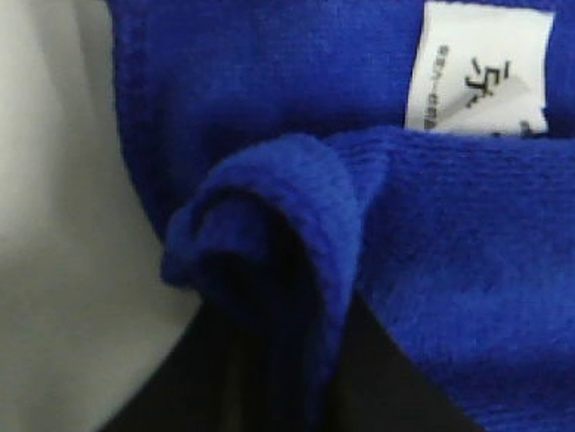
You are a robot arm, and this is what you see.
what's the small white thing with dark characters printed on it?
it's a fabric label.
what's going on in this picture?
a blue fuzzy cloth with a white label is bunched up into a fold on a pale surface, with dark gripper parts blurred at the bottom edge.
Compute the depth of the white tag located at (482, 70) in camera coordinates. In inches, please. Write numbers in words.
five inches
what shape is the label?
roughly rectangular
